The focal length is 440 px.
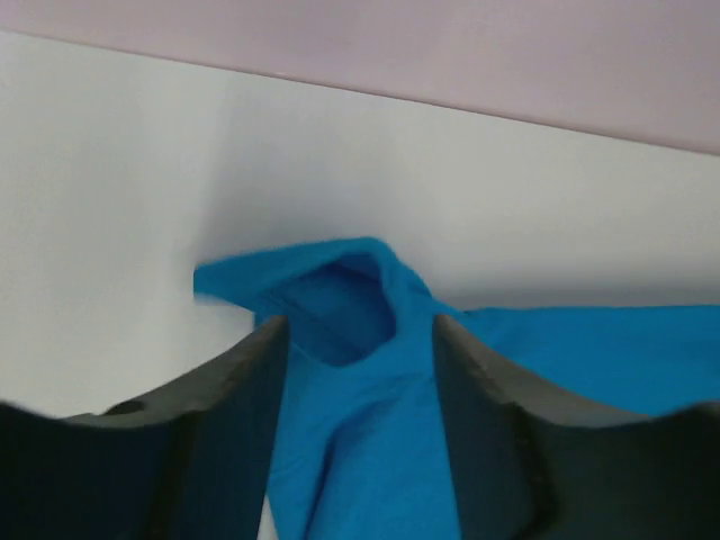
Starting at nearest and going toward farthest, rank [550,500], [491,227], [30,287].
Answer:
[550,500] < [30,287] < [491,227]

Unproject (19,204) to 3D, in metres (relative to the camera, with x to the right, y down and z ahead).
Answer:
(-0.186, -0.038, 0.235)

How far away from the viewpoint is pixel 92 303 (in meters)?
0.24

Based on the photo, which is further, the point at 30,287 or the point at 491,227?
the point at 491,227

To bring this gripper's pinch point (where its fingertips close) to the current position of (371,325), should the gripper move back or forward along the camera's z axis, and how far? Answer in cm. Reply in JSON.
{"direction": "forward", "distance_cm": 11.3}

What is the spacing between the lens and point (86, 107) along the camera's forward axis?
245 millimetres

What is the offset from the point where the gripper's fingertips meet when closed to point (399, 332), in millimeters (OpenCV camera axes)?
(23, 16, 105)

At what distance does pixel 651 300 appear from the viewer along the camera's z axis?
30.3cm

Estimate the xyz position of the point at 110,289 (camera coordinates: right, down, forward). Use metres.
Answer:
(-0.140, 0.009, 0.241)

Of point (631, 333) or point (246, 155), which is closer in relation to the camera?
point (246, 155)

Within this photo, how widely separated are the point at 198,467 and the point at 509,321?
9.75 inches

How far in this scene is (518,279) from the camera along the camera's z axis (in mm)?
286

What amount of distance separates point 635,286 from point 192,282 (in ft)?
0.95

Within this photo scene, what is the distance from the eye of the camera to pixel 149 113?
0.823 ft

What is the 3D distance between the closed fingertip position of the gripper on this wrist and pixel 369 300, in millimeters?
115

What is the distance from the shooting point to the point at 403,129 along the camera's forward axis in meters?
0.28

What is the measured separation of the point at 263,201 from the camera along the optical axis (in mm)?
259

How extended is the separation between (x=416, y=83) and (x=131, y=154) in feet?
0.58

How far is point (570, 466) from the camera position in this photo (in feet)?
0.17

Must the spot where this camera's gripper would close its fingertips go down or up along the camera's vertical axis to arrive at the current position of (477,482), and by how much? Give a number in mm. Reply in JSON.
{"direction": "down", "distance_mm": 26}

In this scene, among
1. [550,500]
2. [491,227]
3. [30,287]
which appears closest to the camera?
[550,500]

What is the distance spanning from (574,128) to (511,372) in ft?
0.89

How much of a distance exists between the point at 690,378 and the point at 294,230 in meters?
0.29

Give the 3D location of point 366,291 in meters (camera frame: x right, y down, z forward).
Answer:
(0.001, 0.011, 0.265)

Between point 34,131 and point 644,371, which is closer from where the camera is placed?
point 34,131

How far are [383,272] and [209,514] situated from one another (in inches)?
7.51

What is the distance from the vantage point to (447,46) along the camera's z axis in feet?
0.92
